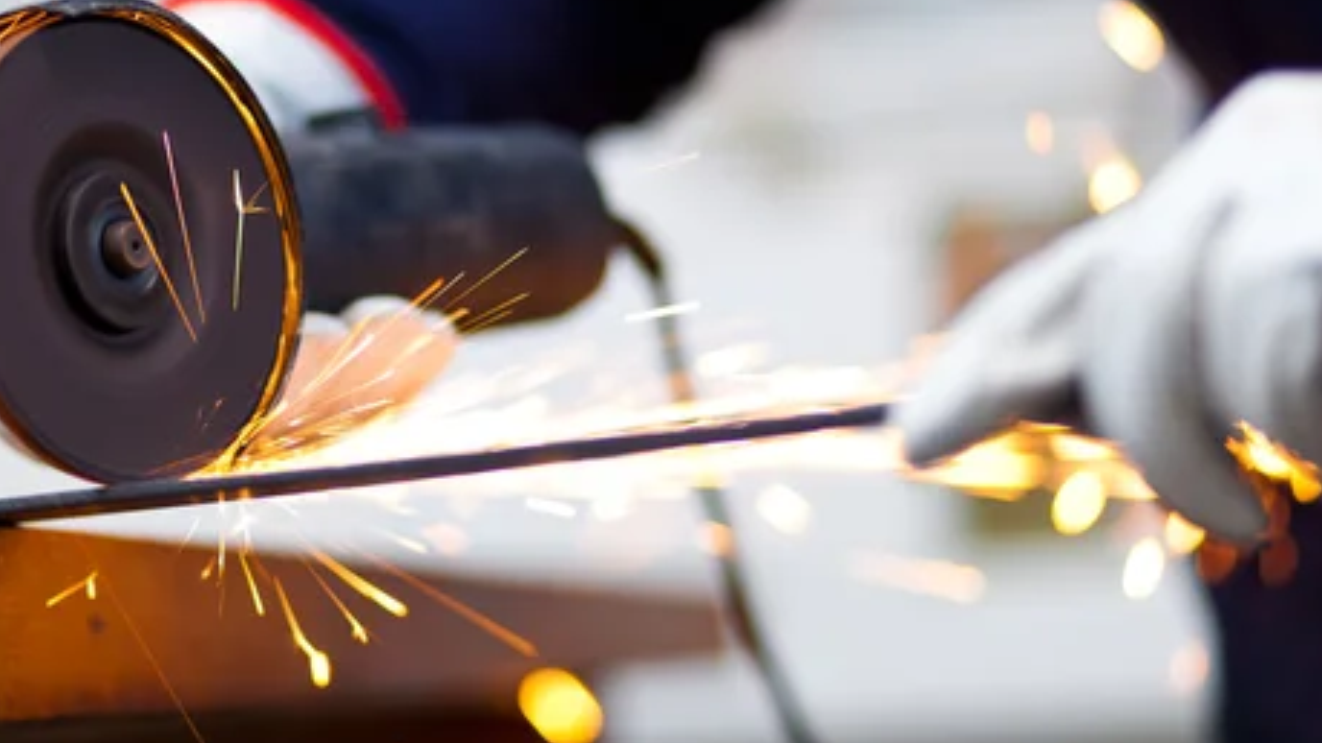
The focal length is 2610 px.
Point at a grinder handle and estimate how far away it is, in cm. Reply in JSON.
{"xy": [453, 220], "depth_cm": 93.8}
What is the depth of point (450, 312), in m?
0.951
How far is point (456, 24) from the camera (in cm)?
124.1
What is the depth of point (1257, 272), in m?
0.860
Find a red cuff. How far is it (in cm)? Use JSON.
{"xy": [306, 24], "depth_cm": 113.7}
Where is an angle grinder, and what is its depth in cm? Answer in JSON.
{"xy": [191, 237], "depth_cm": 79.3}
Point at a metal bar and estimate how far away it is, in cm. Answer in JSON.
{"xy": [401, 473], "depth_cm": 75.1}
